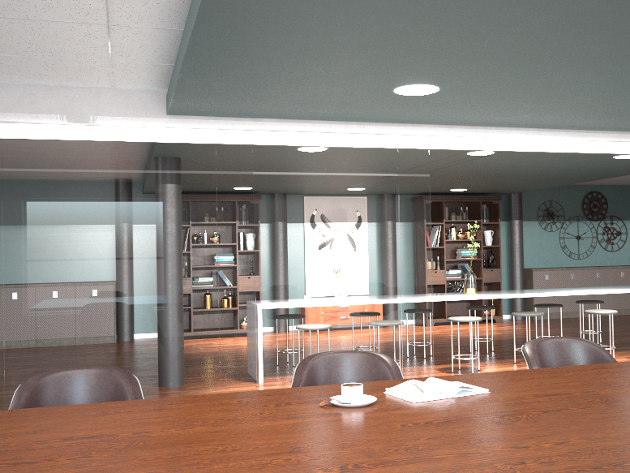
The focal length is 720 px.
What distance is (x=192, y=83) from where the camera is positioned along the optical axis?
3.69 metres

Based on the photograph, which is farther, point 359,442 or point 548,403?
point 548,403

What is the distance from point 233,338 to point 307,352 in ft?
1.66

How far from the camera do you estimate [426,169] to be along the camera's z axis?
5.10m

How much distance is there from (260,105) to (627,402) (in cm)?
282

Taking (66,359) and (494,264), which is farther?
(494,264)

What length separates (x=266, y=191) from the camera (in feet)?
15.7

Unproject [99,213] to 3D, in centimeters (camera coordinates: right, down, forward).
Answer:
(-133, -14, 452)

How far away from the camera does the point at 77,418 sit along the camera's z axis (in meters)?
2.06

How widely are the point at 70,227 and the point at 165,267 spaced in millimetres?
612

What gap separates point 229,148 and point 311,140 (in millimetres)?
559

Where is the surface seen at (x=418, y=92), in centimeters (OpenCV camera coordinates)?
(57, -78, 390)

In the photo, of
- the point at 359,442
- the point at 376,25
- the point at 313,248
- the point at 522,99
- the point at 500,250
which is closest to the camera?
the point at 359,442

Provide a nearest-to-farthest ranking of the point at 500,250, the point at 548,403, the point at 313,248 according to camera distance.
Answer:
1. the point at 548,403
2. the point at 313,248
3. the point at 500,250

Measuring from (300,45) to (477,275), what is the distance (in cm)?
869

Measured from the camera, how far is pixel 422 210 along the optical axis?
16.7 feet

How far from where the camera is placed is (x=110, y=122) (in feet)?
14.7

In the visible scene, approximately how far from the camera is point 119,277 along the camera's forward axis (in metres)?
4.54

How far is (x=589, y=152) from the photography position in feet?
17.8

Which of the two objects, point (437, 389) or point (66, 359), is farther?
point (66, 359)

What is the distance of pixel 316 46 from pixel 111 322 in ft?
7.73

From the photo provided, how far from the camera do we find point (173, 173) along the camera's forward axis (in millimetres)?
4646

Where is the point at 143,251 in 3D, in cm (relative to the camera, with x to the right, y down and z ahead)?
(-108, 9, 459)
